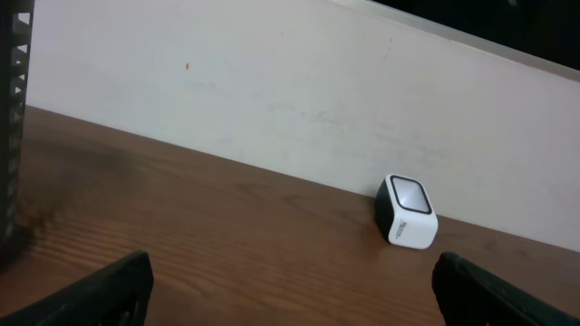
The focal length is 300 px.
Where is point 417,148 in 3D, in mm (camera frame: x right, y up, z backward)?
(258, 30, -607)

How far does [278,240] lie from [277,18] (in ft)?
1.23

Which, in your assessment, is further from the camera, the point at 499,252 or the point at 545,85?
the point at 499,252

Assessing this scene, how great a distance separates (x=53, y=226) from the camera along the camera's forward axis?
34.3 cm

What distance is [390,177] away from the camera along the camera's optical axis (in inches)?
21.92

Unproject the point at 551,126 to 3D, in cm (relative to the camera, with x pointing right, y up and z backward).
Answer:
(52.1, 7.4, -58.5)

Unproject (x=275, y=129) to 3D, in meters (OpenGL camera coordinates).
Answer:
(-0.033, 0.069, -0.592)

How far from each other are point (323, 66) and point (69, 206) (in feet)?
1.47

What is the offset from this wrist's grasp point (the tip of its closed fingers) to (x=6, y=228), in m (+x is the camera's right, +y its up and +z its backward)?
(-0.259, -0.026, -0.170)

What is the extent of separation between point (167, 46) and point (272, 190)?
1.078 ft

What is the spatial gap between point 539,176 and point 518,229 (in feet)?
0.46

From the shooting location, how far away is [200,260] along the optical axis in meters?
0.36

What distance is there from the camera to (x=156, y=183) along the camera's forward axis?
18.80 inches

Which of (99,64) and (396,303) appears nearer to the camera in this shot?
(396,303)

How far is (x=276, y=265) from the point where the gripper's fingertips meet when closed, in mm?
316

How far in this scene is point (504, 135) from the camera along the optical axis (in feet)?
1.95

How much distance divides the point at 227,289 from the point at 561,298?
0.59 m

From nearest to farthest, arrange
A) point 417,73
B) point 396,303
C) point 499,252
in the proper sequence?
point 396,303
point 417,73
point 499,252

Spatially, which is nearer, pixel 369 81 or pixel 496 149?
pixel 369 81

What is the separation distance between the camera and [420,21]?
1.699ft

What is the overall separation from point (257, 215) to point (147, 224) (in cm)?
16.4

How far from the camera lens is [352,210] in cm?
58.3

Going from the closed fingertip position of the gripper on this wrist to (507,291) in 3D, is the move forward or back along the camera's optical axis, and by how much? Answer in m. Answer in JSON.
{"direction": "back", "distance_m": 0.029}

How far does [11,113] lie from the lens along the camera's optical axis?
22.0 centimetres

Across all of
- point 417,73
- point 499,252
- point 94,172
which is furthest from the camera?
point 499,252

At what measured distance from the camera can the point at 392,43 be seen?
1.718 feet

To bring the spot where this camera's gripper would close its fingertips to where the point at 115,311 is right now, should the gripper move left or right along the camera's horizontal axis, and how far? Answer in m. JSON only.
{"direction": "left", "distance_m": 0.047}
